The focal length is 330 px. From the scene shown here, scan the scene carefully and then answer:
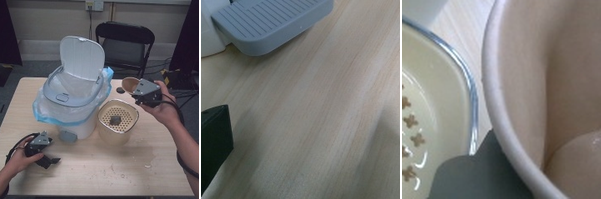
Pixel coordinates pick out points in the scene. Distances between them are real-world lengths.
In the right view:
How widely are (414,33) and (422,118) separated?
47mm

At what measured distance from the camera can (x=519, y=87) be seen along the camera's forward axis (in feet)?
0.264

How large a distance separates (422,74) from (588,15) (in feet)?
0.417

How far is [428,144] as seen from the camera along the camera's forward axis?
0.194m

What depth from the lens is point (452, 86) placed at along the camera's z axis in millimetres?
194

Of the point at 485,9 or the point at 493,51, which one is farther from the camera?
the point at 485,9

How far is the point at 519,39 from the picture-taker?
80 mm

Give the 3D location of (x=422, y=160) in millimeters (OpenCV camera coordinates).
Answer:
(-40, 32, 188)

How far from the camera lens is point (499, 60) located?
2.64 inches

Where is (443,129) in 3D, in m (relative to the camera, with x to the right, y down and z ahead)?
(-0.031, 0.017, 0.195)

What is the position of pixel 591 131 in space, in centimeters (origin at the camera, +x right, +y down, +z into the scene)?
(4.0, 1.4, 14.1)

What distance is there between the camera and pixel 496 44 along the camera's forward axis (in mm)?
67

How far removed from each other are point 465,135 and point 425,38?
0.193ft

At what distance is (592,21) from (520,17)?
0.029 meters

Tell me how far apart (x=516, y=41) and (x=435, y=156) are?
5.02 inches

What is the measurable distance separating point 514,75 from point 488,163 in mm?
21

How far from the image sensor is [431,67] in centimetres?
19.8

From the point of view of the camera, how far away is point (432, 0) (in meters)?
0.234

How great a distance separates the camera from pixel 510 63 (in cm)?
7.4
